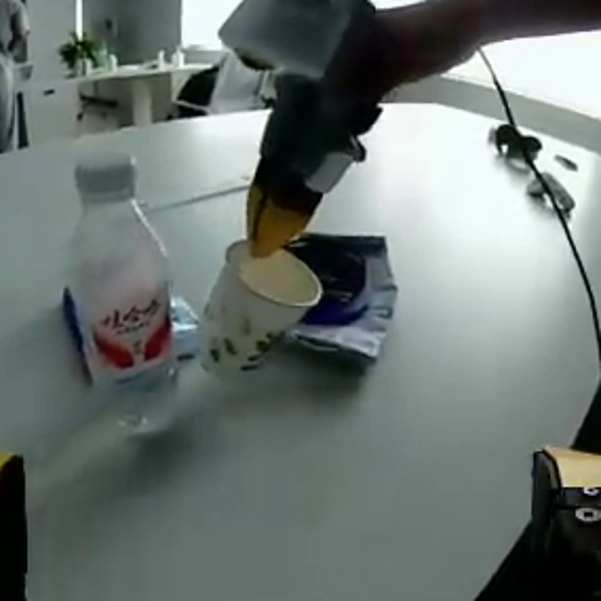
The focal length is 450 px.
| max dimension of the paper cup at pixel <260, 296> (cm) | 9 |
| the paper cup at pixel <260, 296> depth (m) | 0.26 |
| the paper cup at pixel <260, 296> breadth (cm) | 5 |
